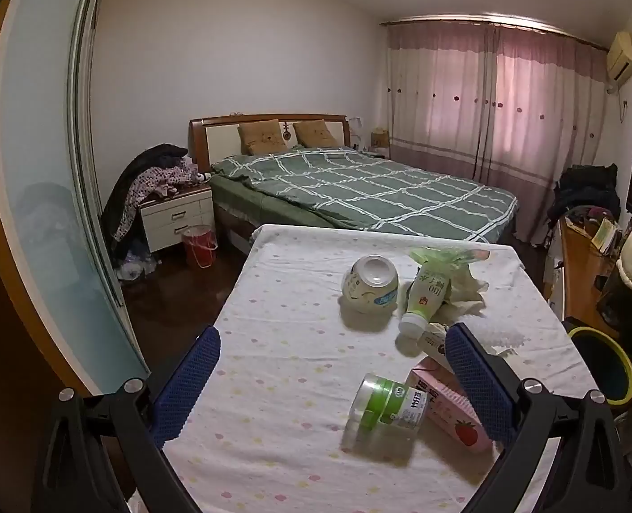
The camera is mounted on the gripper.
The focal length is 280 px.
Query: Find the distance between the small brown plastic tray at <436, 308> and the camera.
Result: I can't tell, because I don't see any small brown plastic tray.
Query: Say the depth of the pink strawberry carton.
Result: around 0.7 feet
Query: Point to the bed, then give the depth in feet.
Result: <353, 181>, 6.2 feet
Query: At what distance from the camera does the white dotted cloth at <286, 405> appear?
Result: around 0.9 feet
